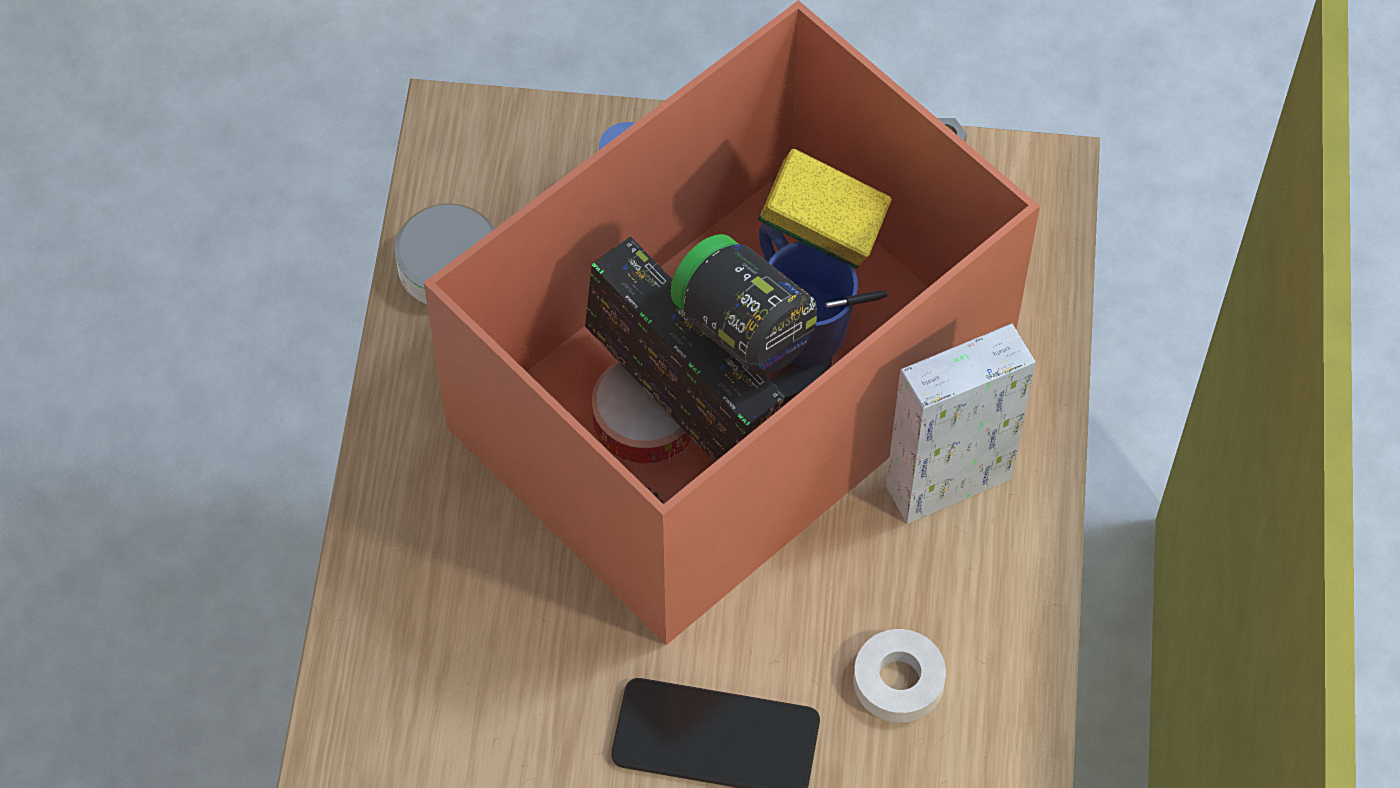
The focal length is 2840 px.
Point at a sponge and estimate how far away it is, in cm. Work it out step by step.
Location: (824, 209)
Opposite edges: (773, 183), (876, 234)
Span in the image = sqrt((876 - 773)^2 + (234 - 183)^2) = 115 px
True span: about 8.9 cm
Distance from the camera = focal length * true span / span in the image = 2840 * 8.9 / 115 = 219.8 cm
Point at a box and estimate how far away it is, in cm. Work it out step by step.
Location: (958, 422)
Opposite edges: (890, 452), (1028, 394)
Span in the image = sqrt((1028 - 890)^2 + (452 - 394)^2) = 150 px
True span: about 11.7 cm
Distance from the camera = focal length * true span / span in the image = 2840 * 11.7 / 150 = 221.5 cm
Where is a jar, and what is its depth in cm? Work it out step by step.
Location: (744, 304)
Opposite edges: (686, 256), (801, 350)
Span in the image = sqrt((801 - 686)^2 + (350 - 256)^2) = 149 px
True span: about 11.1 cm
Distance from the camera = focal length * true span / span in the image = 2840 * 11.1 / 149 = 211.6 cm
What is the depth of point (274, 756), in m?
2.890
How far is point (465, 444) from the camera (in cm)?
226.1
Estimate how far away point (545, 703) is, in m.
2.155
